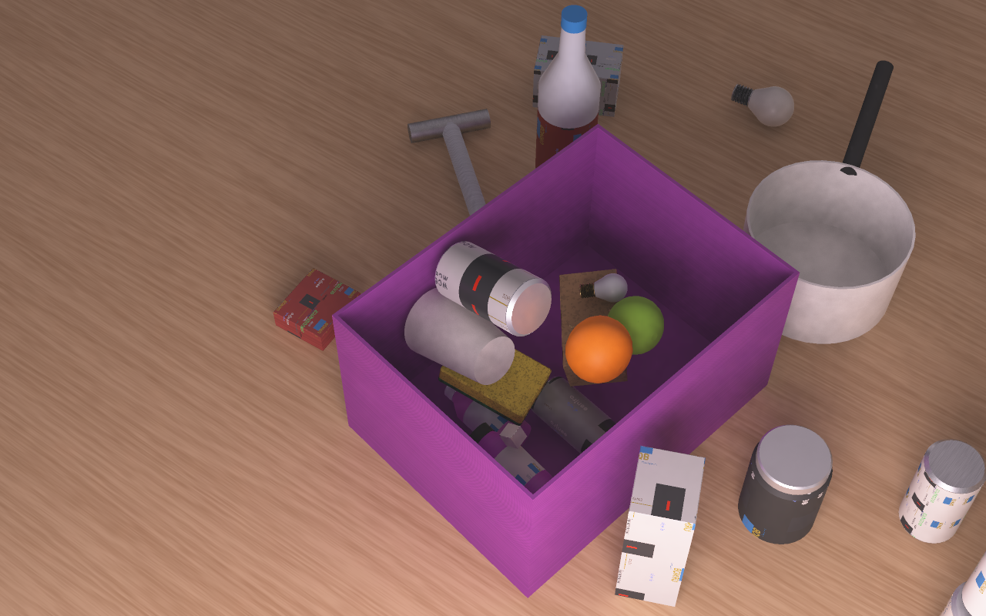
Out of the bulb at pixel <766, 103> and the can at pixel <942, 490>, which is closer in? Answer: The can.
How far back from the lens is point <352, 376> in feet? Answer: 5.1 ft.
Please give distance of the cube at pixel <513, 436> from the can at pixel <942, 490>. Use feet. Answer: 1.5 ft.
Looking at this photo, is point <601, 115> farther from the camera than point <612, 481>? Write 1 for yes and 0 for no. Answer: 1
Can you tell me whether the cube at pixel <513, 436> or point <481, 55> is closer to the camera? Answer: The cube at pixel <513, 436>.
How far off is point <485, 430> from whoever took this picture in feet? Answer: 5.1 ft.
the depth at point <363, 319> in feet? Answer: 5.0 ft.
